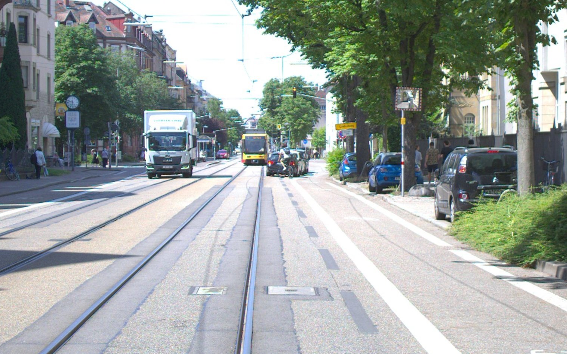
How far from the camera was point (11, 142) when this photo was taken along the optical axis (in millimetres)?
61572

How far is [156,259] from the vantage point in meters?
17.8

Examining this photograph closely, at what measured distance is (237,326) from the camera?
1111 cm

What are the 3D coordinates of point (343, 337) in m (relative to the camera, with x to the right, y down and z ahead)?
(0.49, 1.30, 10.40)

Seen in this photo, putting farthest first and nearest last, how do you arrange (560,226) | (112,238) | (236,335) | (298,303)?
1. (112,238)
2. (560,226)
3. (298,303)
4. (236,335)

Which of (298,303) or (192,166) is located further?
(192,166)

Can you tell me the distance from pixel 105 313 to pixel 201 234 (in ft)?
34.5

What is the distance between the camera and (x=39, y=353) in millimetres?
9704

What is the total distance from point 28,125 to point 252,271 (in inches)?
1802

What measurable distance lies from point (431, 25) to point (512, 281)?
27.7 m

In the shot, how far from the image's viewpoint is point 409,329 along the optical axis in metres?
11.1

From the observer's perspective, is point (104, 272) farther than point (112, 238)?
No

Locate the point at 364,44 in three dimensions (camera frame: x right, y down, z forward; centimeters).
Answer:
(309, -504, 4889)

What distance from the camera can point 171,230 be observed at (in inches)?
931

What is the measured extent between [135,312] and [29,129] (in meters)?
50.5

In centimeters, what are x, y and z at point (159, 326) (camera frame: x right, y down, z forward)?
(-107, 128, 1102)

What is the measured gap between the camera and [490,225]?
73.9ft

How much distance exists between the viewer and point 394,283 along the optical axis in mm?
15000

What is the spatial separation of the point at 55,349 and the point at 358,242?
12.1 meters

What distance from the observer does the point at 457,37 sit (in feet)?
124

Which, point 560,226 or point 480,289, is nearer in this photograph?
point 480,289

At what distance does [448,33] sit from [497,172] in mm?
14985

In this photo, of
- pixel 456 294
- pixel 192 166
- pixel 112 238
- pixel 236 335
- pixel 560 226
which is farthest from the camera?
pixel 192 166
